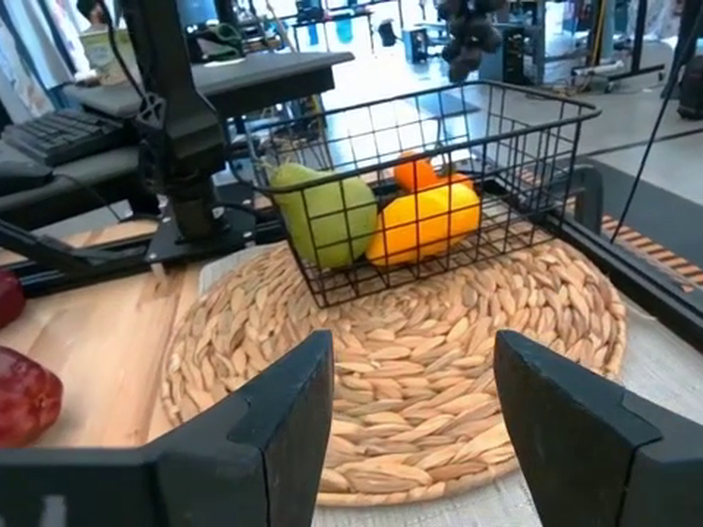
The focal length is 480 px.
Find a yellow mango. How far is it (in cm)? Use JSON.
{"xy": [410, 239], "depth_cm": 40.1}
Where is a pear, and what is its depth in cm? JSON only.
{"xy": [328, 211], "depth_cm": 36.3}
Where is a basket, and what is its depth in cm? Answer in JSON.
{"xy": [381, 236], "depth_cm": 39.6}
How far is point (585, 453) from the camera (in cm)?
7.0
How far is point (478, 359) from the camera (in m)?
0.336
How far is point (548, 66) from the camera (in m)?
4.473
